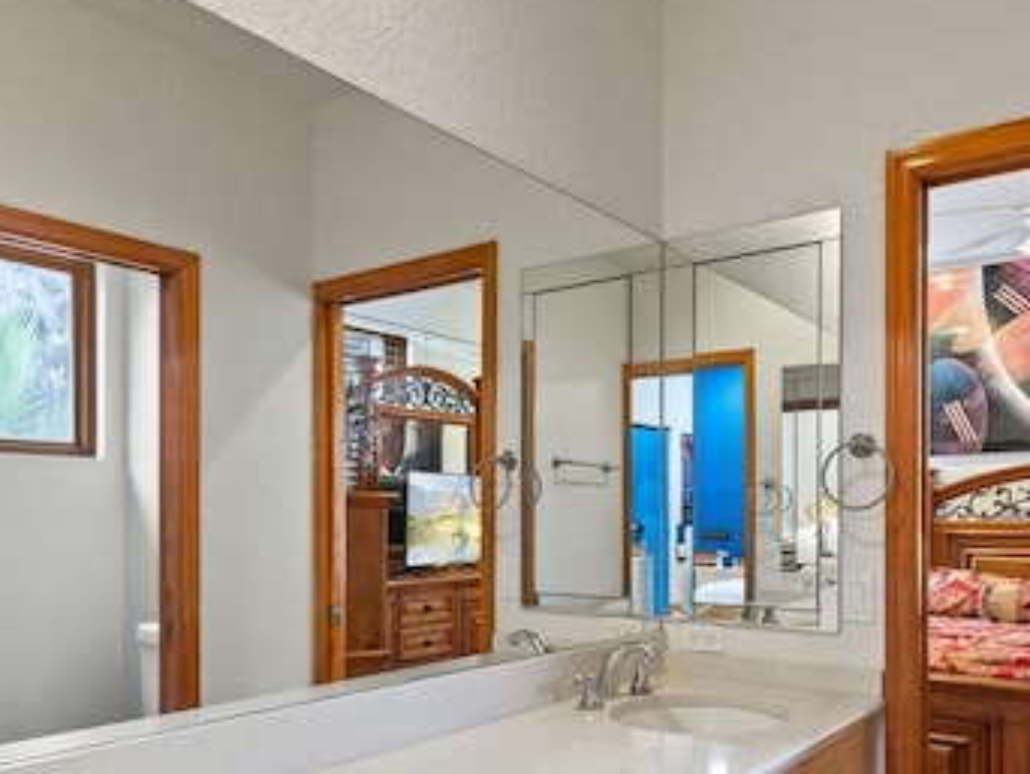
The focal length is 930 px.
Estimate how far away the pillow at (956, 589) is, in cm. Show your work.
Edge pixels: (926, 591), (985, 591)
True span: about 29.1 cm
Span in the image = 985 - 926 = 59 px
Distance = focal length * true span / span in the image = 930 * 29.1 / 59 = 458.7 cm
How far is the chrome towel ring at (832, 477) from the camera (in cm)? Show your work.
Edge pixels: (857, 432), (857, 513)
True span: about 19.0 cm
Span in the image = 513 - 432 = 81 px
Distance = focal length * true span / span in the image = 930 * 19.0 / 81 = 218.1 cm
